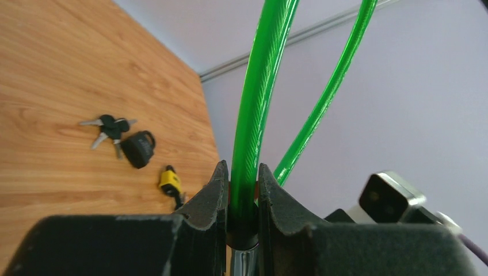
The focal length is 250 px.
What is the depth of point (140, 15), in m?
0.64
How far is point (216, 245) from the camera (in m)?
0.07
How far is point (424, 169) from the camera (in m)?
0.72
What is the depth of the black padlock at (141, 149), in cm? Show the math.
True size ≈ 5.3 cm
Edges: (133, 135), (148, 161)
Size in pixels = √((148 - 133)² + (161 - 135)²) = 30 px
Depth = focal length × true size / size in pixels = 250 × 5.3 / 30 = 44.2 cm
